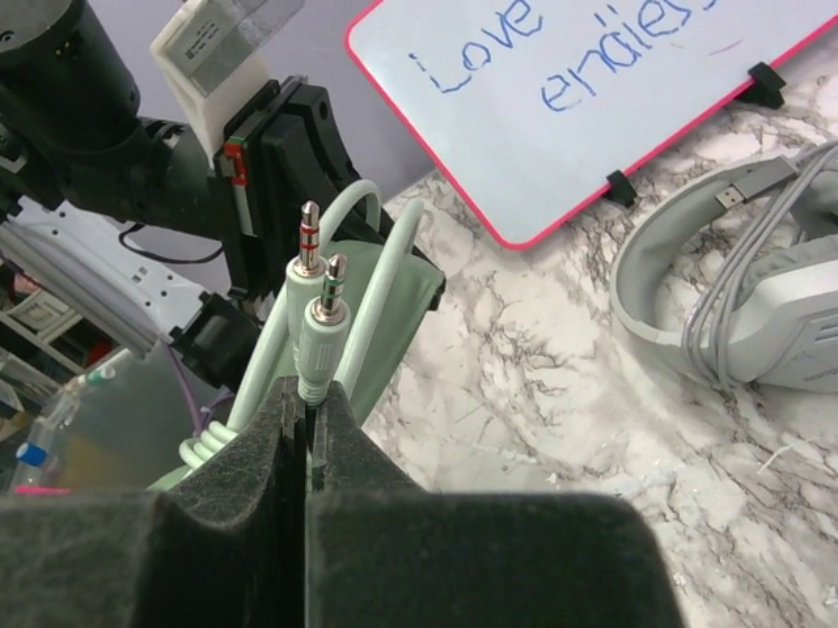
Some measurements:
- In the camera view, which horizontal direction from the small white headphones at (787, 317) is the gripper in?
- left
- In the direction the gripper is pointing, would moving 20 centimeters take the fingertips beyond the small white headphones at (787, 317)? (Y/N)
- Y
